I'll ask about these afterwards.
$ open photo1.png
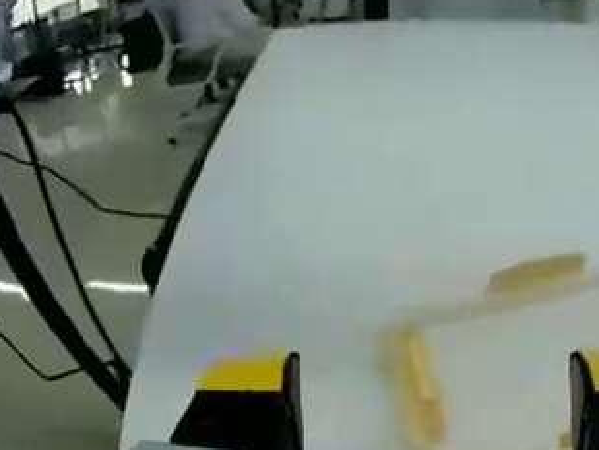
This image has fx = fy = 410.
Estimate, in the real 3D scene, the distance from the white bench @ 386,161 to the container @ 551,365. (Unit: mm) 238 mm
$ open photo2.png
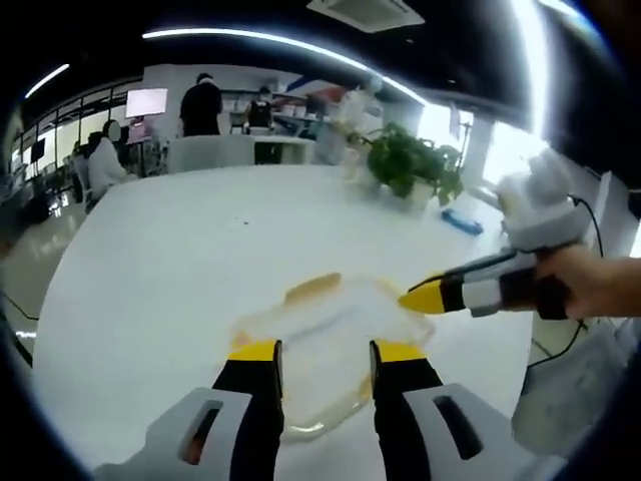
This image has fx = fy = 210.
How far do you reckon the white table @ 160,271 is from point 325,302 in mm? 268 mm
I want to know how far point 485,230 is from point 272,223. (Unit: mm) 849 mm
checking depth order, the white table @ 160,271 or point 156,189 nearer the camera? the white table @ 160,271
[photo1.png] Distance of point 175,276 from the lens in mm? 289 mm
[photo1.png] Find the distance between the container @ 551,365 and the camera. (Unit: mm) 174 mm
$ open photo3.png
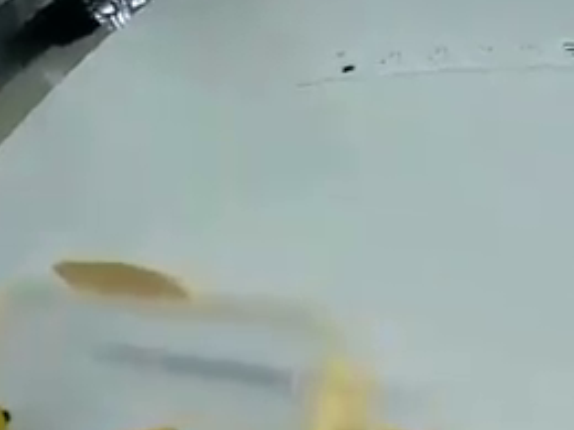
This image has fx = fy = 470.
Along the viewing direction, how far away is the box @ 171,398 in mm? 216 mm
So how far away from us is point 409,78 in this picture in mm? 363 mm
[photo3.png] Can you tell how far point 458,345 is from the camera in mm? 193 mm
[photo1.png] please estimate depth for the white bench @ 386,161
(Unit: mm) 365 mm
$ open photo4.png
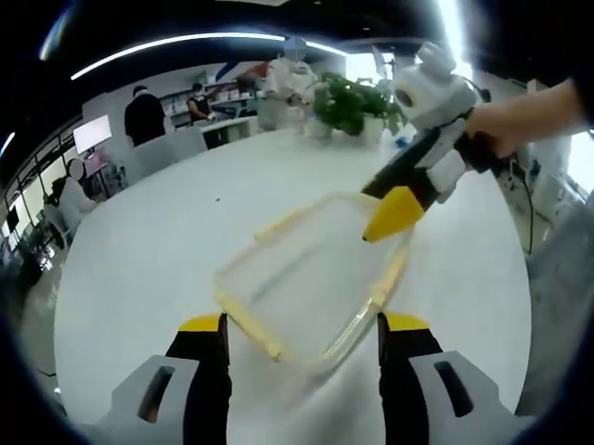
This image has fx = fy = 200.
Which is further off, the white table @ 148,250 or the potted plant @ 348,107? the potted plant
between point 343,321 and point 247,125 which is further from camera point 247,125
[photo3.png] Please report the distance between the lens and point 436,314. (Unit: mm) 208 mm
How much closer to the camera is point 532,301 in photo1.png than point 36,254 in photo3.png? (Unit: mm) 130 mm
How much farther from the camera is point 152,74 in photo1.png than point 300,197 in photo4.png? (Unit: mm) 3300 mm
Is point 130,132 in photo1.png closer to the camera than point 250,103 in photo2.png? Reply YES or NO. YES
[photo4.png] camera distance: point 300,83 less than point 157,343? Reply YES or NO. NO
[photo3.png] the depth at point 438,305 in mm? 212 mm
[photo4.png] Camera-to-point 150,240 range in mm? 285 mm
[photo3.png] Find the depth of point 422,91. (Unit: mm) 344 mm
